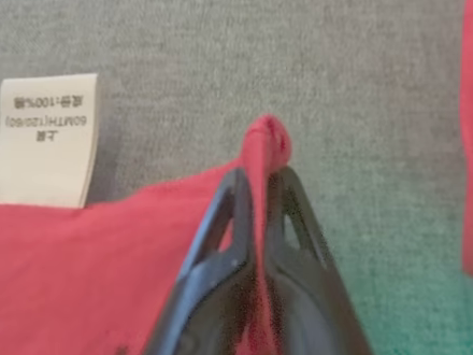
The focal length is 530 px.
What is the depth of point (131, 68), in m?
0.145
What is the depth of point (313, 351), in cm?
6.5
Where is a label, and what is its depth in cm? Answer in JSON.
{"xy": [39, 171], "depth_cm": 12.5}
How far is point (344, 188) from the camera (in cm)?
11.7
